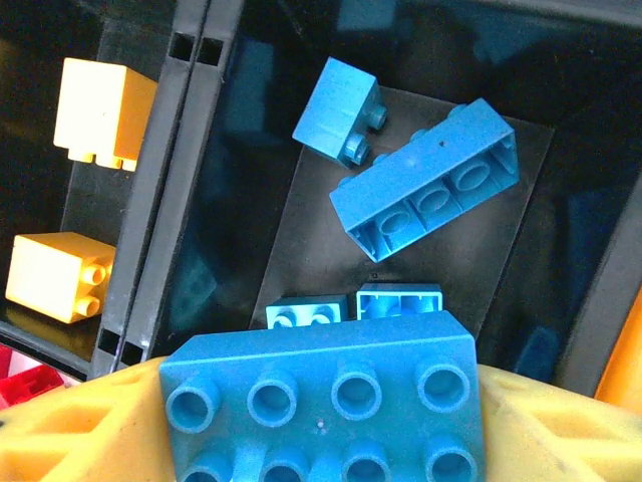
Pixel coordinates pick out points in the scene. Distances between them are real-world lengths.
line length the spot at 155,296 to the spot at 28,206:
13 cm
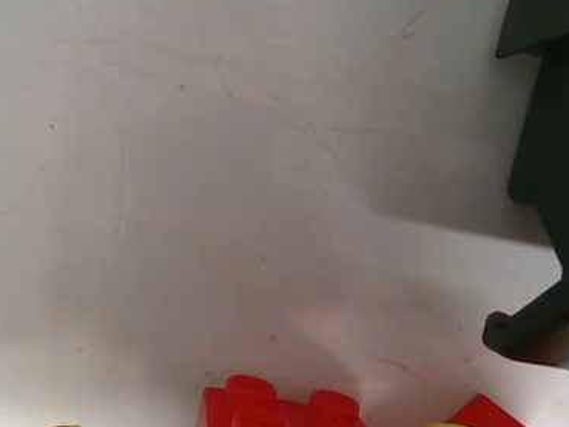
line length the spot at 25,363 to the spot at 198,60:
6 cm
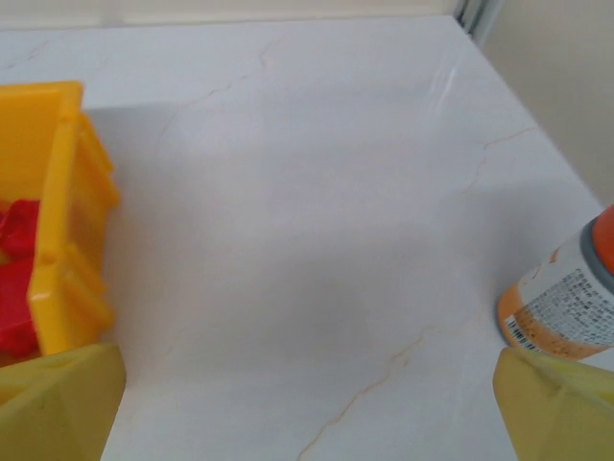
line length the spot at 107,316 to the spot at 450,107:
33 cm
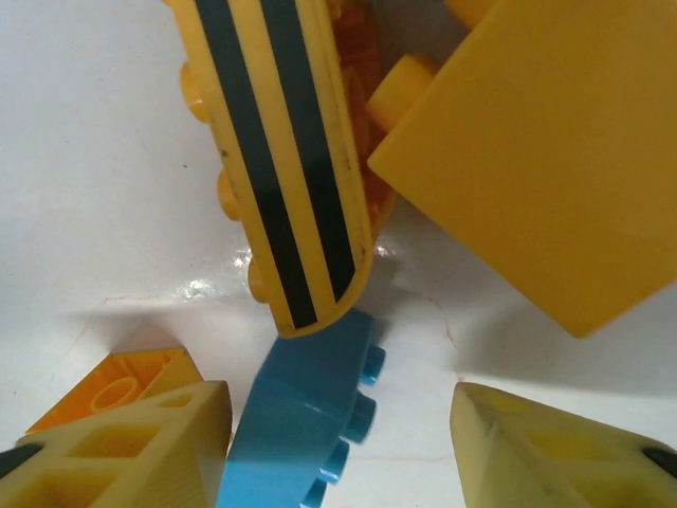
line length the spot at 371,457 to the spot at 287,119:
11 cm
